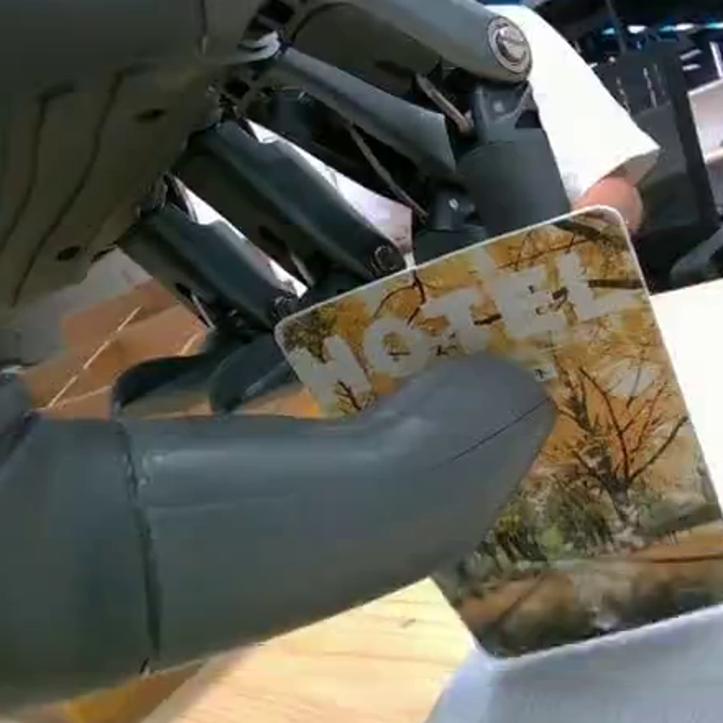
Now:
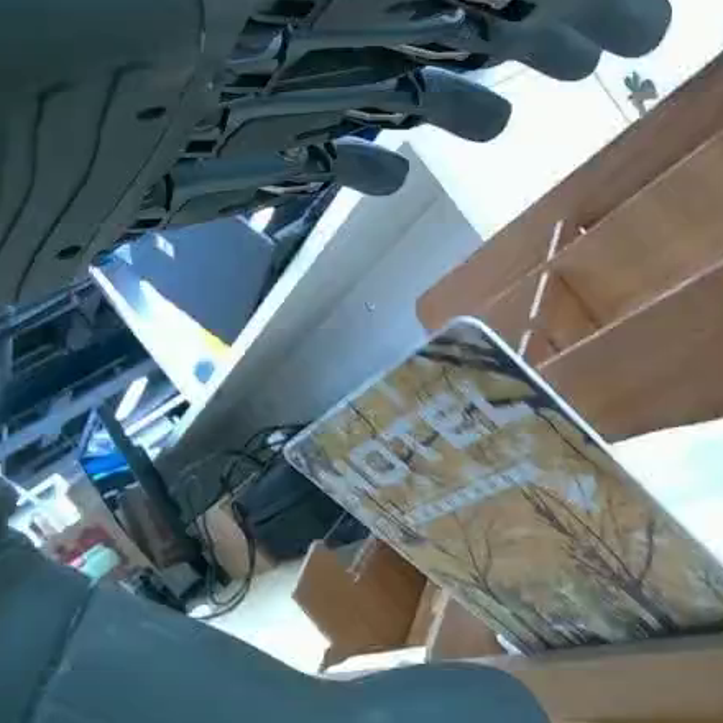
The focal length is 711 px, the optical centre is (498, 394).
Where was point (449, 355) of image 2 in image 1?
moved
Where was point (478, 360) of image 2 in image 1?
moved
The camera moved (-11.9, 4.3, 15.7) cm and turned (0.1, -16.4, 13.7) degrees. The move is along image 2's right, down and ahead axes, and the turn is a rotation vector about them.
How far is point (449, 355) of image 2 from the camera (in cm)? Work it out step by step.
Match in image 1: it moved, so can't triangulate
Estimated depth ≈ 8.4 cm
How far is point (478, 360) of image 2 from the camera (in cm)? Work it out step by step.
Match in image 1: it moved, so can't triangulate
Estimated depth ≈ 8.3 cm
